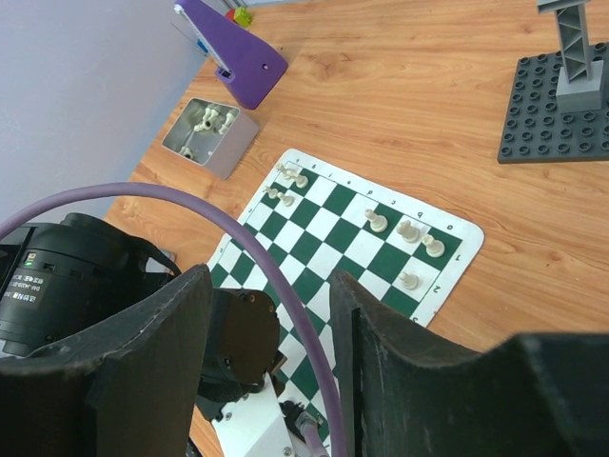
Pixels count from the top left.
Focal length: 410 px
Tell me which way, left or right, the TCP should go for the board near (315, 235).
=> right
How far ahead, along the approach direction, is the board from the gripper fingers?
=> approx. 24.0 cm
